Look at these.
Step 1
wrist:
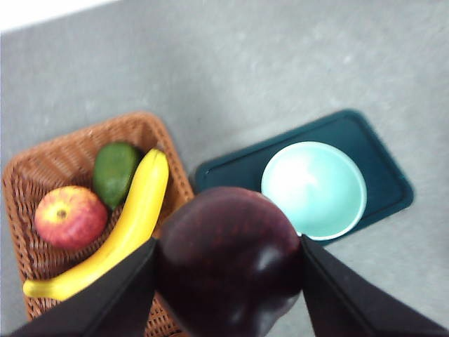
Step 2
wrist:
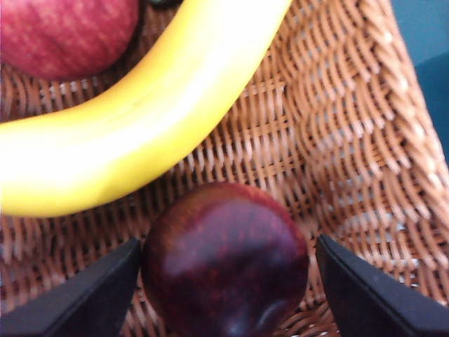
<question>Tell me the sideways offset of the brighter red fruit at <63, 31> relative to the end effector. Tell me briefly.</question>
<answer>2.4 inches to the left to line up with the brighter red fruit at <63, 31>.</answer>
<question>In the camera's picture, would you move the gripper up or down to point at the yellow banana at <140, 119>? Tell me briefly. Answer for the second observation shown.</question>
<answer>Up, in its own frame.</answer>
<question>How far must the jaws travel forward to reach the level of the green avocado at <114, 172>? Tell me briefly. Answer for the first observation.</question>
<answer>9.6 inches ahead.</answer>
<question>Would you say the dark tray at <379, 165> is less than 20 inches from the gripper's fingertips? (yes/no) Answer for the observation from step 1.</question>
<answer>Yes.</answer>
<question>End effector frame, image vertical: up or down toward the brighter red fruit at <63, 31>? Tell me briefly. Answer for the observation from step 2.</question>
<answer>It's up.</answer>
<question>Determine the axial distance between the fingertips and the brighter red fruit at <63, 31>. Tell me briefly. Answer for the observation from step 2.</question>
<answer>Something like 0.7 inches.</answer>
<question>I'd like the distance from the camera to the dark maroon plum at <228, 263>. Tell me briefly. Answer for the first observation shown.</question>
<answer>Roughly 3.8 inches.</answer>
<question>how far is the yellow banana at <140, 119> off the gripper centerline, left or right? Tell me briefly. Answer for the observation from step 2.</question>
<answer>1.4 inches to the left.</answer>
